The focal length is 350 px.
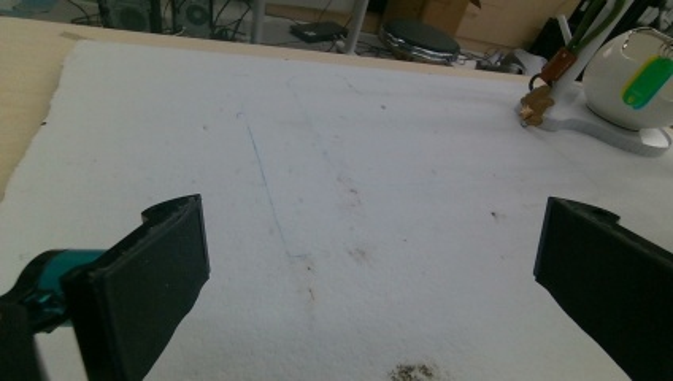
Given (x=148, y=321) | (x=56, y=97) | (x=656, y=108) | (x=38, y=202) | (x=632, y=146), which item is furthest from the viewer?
(x=632, y=146)

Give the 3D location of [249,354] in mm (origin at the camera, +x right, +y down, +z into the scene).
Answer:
(-39, 73, 152)

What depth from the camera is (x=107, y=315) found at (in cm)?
5.4

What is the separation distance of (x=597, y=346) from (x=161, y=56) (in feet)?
1.329

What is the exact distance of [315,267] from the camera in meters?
0.194

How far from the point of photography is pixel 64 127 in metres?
0.225

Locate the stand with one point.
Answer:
(573, 113)

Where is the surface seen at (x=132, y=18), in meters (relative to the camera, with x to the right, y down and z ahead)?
(-0.730, -0.617, 1.222)

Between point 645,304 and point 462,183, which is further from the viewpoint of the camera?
point 462,183

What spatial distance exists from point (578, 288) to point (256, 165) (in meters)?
0.203

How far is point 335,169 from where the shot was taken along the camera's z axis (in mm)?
263

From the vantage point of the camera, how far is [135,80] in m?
0.285

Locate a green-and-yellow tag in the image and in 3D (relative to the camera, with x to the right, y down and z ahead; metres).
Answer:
[646,78], at (0.348, -0.126, 0.385)

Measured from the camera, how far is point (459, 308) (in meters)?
0.197

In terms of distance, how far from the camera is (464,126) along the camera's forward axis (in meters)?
0.374

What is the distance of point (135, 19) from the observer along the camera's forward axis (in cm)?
123.0

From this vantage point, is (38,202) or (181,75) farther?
(181,75)

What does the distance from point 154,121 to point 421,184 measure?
0.208 m

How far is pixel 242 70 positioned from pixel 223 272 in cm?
23.2
